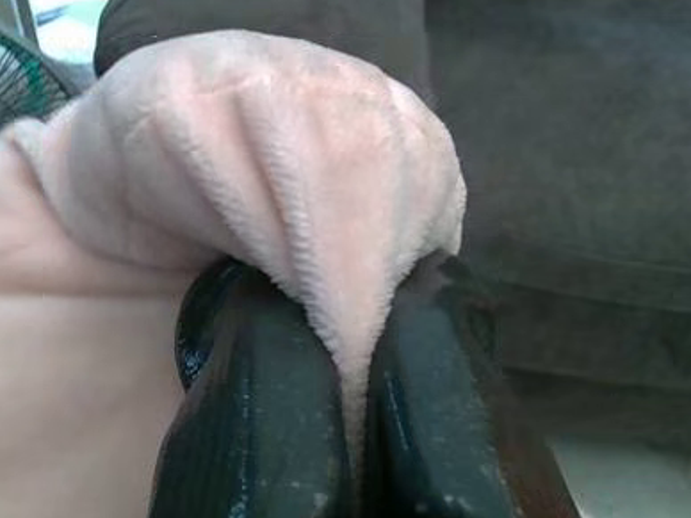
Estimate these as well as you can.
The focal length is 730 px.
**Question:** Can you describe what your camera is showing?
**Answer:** A soft, fuzzy pale pink cloth is bunched up between two dark gripper fingers, with dark grey upholstered furniture behind it and part of a fan at the upper left.

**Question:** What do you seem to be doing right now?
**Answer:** Gripping a piece of cloth

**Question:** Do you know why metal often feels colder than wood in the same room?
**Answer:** Metal conducts heat away from the skin faster than wood does.

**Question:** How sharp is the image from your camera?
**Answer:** Rather soft and slightly blurry

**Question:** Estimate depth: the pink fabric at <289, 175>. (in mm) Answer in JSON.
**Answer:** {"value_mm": 72}

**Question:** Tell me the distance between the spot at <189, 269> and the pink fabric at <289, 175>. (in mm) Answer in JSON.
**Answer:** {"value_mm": 39}

